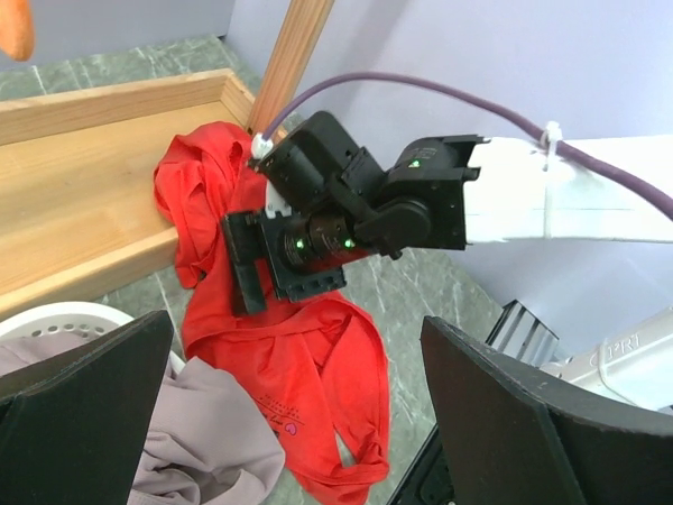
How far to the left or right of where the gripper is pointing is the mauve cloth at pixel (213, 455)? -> left 5.9 centimetres
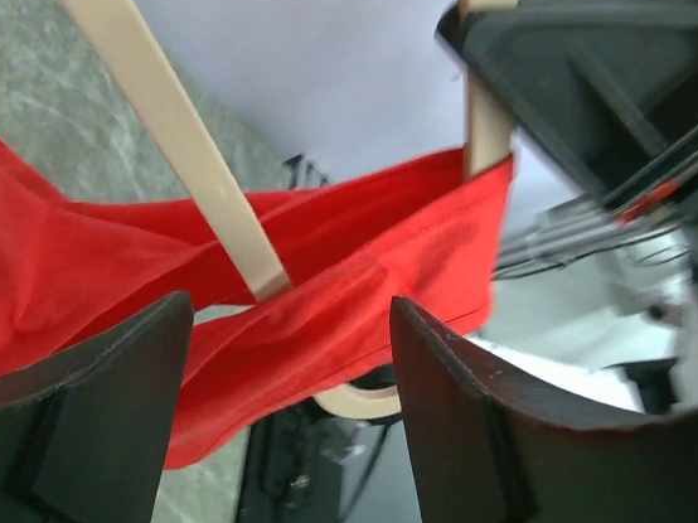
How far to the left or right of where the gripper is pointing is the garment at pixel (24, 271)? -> left 14.5 centimetres
